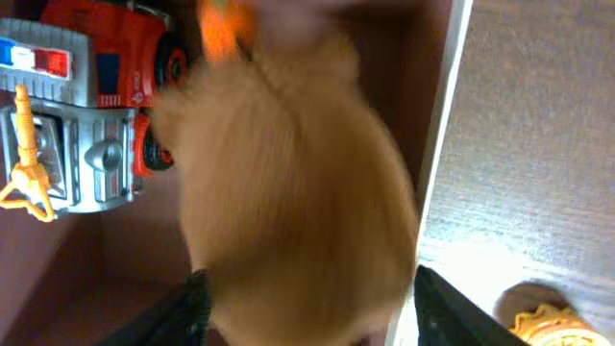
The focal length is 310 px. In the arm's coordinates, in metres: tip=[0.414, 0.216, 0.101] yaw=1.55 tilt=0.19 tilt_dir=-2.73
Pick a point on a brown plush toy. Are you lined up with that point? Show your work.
Brown plush toy: pixel (297, 183)
Going straight down, the gripper lands at: (304, 286)
Offset right in the picture ≈ -0.004 m
Offset up in the picture ≈ 0.029 m
Picture right, in the arm's axes = (cos(yaw), sin(yaw)) = (cos(1.55), sin(1.55)) = (0.021, 1.000)
Picture up, in the arm's axes = (-sin(yaw), cos(yaw)) = (-1.000, 0.021)
Move = offset right × picture right + offset up × picture up = -0.004 × (0.021, 1.000) + 0.029 × (-1.000, 0.021) = (-0.029, -0.003) m
Target = tip + move = (0.414, 0.216) + (-0.029, -0.003) = (0.385, 0.213) m
Length of the move = √((-0.029)² + (-0.003)²) = 0.029 m
Lined up (within 0.02 m)? 0.029 ≥ 0.02, so no
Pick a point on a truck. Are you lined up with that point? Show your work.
Truck: pixel (86, 114)
Going straight down, the gripper lands at: (304, 286)
Offset right in the picture ≈ -0.096 m
Offset up in the picture ≈ 0.048 m
Picture right, in the arm's axes = (cos(yaw), sin(yaw)) = (cos(1.55), sin(1.55)) = (0.021, 1.000)
Picture up, in the arm's axes = (-sin(yaw), cos(yaw)) = (-1.000, 0.021)
Move = offset right × picture right + offset up × picture up = -0.096 × (0.021, 1.000) + 0.048 × (-1.000, 0.021) = (-0.050, -0.095) m
Target = tip + move = (0.414, 0.216) + (-0.050, -0.095) = (0.364, 0.121) m
Length of the move = √((-0.050)² + (-0.095)²) = 0.107 m
Lined up (within 0.02 m)? 0.107 ≥ 0.02, so no
